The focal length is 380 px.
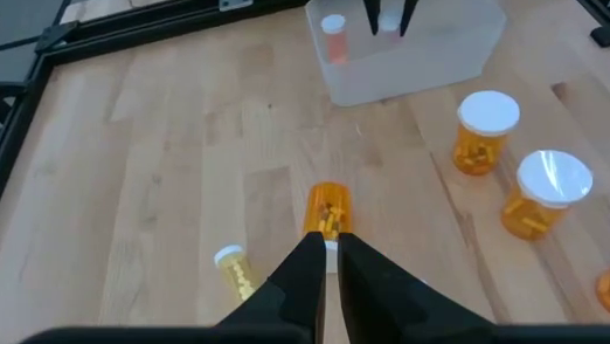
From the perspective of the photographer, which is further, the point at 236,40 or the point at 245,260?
the point at 236,40

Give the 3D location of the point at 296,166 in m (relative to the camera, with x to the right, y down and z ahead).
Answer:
(-0.009, -0.005, 0.389)

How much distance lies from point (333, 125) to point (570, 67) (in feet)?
0.843

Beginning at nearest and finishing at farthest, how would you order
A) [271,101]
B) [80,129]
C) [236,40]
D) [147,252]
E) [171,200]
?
[147,252], [171,200], [271,101], [80,129], [236,40]

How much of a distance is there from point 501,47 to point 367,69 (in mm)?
177

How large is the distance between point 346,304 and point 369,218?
0.832 feet

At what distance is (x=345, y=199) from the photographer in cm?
33.2

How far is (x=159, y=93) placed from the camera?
19.53 inches

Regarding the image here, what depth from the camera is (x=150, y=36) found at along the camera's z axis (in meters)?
0.564

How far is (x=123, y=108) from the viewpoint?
0.491 m

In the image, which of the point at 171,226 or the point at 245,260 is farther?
the point at 171,226

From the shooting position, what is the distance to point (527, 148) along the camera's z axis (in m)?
0.357

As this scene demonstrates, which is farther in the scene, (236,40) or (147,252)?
(236,40)

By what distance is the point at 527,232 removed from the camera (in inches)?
11.85

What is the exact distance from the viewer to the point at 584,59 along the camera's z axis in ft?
1.339

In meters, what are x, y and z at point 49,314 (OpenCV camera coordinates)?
(-0.237, 0.131, 0.338)

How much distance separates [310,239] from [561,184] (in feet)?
0.769

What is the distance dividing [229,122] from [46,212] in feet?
0.744

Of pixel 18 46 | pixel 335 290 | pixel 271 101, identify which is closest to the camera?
pixel 335 290

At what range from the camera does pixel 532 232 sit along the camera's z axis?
0.982 feet

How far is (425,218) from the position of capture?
33.2 cm

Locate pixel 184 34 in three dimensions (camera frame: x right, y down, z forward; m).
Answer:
(-0.181, -0.205, 0.567)

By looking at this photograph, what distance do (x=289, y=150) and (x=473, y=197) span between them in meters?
0.185
